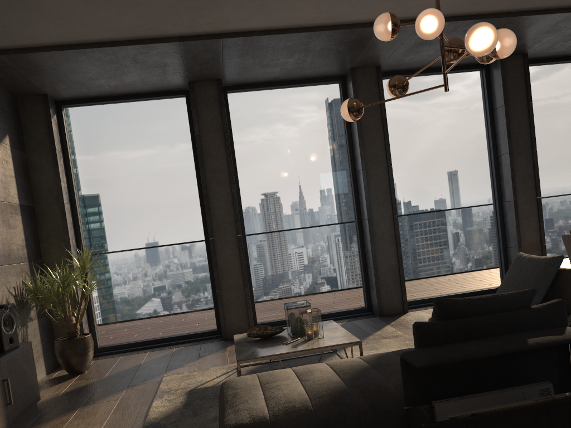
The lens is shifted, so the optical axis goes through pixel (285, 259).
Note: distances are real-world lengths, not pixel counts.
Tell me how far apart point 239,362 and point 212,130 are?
3144mm

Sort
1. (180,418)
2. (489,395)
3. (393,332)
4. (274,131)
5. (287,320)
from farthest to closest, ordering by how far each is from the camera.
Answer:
(274,131)
(393,332)
(287,320)
(180,418)
(489,395)

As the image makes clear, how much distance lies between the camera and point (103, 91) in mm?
5567

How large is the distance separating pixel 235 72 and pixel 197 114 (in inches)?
25.4

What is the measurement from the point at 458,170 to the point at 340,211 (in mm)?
1648

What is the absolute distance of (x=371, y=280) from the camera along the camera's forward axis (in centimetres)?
613

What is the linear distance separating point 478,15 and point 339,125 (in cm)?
194

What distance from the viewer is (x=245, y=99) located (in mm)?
5993

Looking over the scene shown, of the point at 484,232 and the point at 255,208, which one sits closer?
the point at 255,208

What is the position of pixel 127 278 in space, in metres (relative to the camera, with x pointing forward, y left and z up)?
(5.90, 1.89, -0.24)

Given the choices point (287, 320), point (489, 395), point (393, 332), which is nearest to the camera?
point (489, 395)

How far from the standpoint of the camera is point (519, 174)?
6228mm

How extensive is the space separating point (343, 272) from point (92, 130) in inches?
136

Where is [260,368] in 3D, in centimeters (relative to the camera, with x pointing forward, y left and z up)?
(436, 22, -97)

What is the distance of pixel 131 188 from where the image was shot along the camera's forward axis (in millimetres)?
5863

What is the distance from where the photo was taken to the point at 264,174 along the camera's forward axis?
607 cm

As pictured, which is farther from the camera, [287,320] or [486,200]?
[486,200]

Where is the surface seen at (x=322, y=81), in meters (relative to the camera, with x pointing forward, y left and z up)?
(6.07, -0.46, 2.20)

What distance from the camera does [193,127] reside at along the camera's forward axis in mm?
5886

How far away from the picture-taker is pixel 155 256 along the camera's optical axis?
19.5ft

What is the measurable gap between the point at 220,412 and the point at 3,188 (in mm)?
3526

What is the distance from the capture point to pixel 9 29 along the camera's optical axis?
392 cm

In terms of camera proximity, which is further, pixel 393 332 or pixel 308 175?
pixel 308 175
